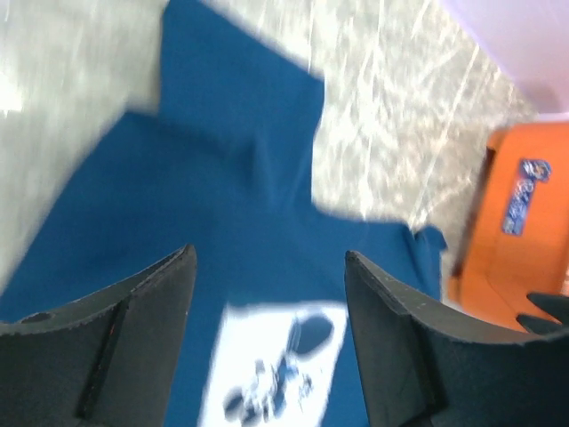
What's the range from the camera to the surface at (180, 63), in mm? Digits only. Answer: 254
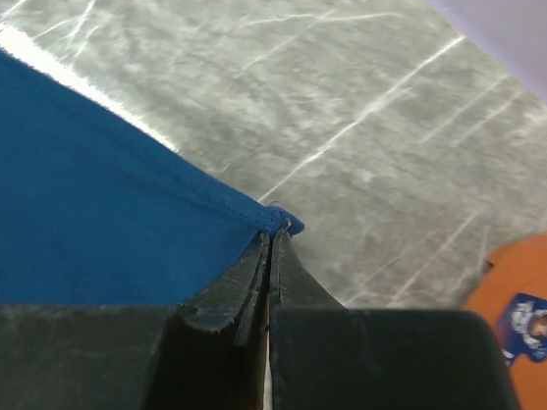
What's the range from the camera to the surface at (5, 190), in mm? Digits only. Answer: 257
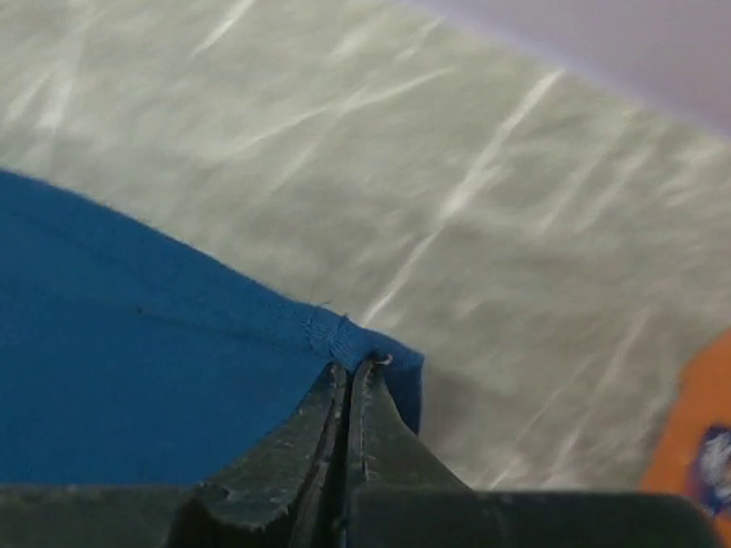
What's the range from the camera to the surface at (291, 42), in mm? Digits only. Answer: 325
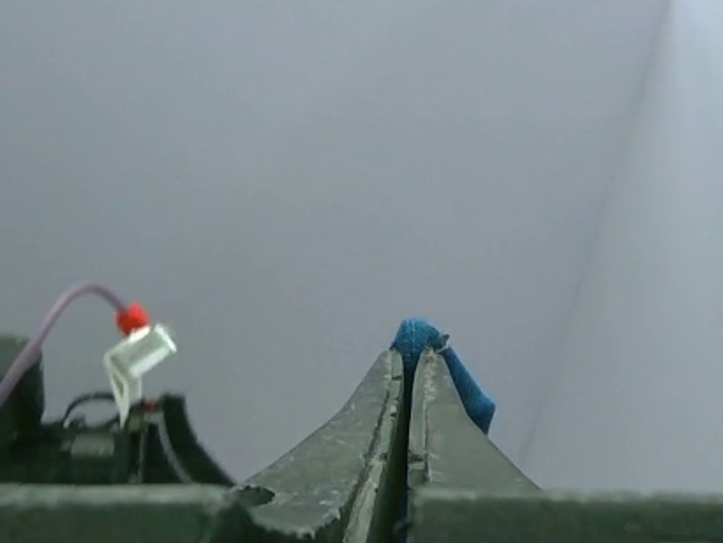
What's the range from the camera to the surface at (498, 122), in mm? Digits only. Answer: 854
